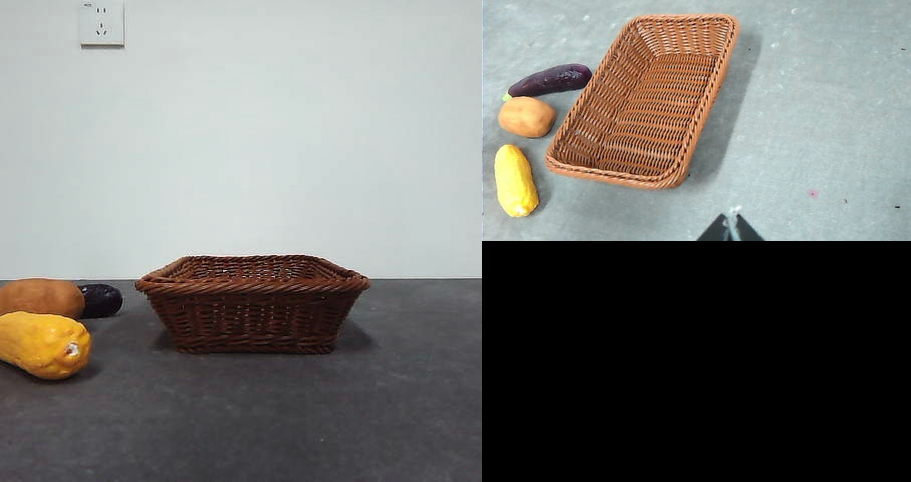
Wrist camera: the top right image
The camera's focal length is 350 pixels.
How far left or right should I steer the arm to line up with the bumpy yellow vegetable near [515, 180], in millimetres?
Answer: 286 millimetres to the left.
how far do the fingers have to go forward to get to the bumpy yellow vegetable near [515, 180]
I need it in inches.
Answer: 11.8 inches.
